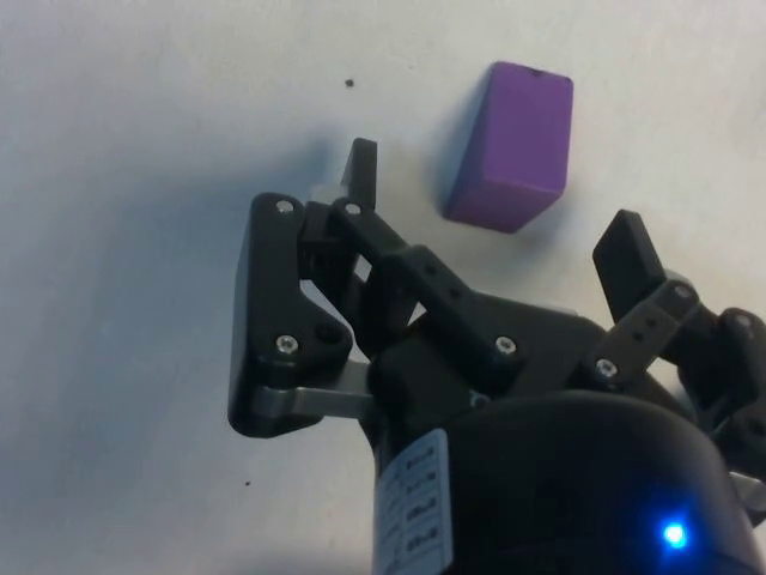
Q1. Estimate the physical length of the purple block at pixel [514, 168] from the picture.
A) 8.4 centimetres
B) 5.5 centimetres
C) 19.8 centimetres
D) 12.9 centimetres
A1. B

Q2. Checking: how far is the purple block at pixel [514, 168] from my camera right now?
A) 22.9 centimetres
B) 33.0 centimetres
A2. A

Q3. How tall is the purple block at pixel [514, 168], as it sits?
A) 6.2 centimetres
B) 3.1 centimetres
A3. B

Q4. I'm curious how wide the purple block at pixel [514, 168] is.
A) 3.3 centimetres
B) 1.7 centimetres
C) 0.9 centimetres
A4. A

